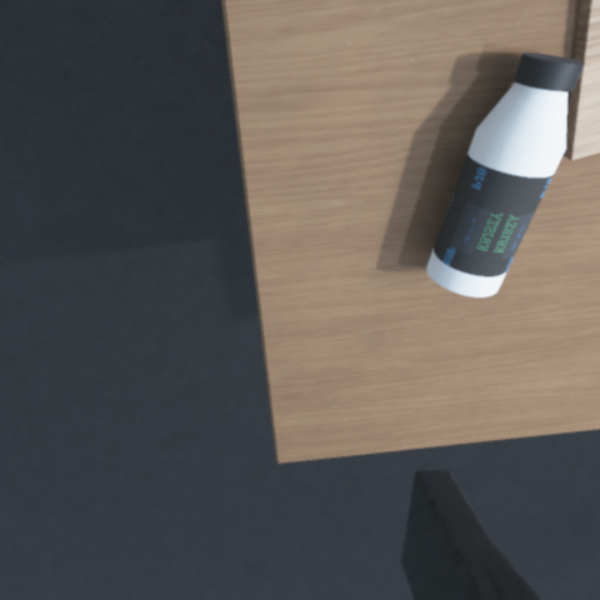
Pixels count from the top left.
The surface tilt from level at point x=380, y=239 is 0 degrees.
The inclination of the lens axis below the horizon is 53 degrees.
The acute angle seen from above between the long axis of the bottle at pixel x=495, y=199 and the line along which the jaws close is 86 degrees.
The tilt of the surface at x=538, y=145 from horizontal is 22 degrees.
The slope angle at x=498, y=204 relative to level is 26 degrees.
